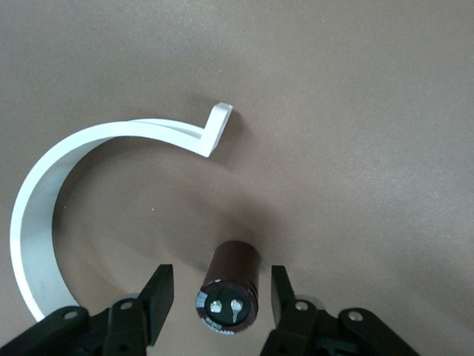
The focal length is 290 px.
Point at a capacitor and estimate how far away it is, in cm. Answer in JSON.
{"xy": [227, 296], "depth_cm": 12.9}
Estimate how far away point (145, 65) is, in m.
0.157
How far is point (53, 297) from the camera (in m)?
0.179
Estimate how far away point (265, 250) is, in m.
0.171
